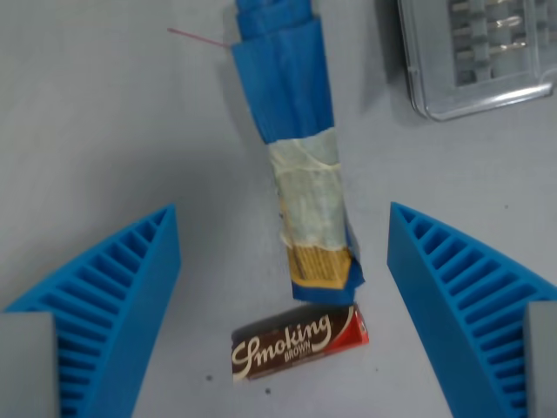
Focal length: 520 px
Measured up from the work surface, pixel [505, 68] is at 1.6 centimetres.
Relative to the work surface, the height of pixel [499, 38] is 1.6 centimetres.
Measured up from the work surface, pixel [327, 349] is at 2.3 centimetres.
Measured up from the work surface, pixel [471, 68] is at 1.6 centimetres.
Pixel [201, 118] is 0.0 centimetres above the work surface.
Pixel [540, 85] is 1.8 centimetres above the work surface.
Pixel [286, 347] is 1.6 centimetres above the work surface.
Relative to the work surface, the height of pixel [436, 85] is 1.6 centimetres.
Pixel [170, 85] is 0.0 centimetres above the work surface.
